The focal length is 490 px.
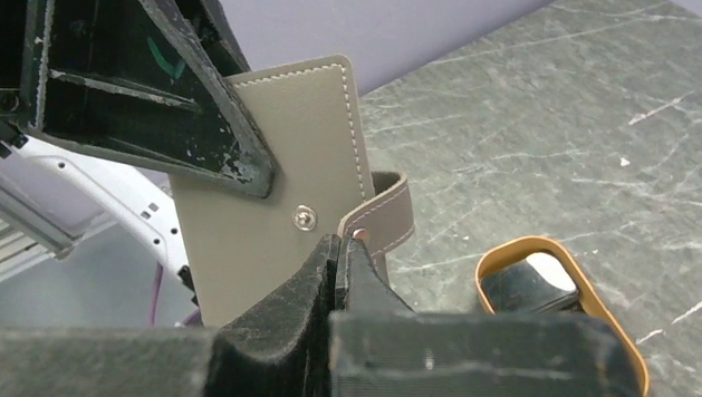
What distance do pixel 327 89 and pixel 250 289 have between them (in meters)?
0.079

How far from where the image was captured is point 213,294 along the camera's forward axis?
0.185 meters

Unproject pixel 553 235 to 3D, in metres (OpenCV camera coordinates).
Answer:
(0.237, 0.044, 0.562)

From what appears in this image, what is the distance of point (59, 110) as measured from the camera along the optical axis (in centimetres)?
16.5

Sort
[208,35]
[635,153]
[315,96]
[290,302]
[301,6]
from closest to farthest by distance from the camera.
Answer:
[290,302]
[315,96]
[208,35]
[635,153]
[301,6]

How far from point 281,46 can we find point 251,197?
1.827ft

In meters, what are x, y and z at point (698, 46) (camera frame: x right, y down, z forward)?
(0.496, -0.218, 0.669)

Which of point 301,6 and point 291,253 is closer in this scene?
point 291,253

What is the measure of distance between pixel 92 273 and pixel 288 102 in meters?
0.657

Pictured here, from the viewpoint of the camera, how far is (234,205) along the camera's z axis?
175 mm

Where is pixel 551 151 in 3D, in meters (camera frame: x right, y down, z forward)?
(0.265, -0.063, 0.629)

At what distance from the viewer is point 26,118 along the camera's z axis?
162 mm

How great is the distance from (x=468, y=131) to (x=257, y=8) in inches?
13.07

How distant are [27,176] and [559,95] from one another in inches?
29.43

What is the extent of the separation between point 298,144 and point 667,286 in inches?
19.57

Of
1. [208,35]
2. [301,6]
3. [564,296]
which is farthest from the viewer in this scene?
[301,6]

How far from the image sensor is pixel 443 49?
804 millimetres

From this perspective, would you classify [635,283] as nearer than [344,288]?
No

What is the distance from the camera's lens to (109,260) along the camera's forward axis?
0.707 m

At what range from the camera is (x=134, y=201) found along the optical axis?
1.501 feet

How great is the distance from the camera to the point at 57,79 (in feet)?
0.524

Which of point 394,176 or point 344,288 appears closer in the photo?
point 344,288

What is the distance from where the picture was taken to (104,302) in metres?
0.664
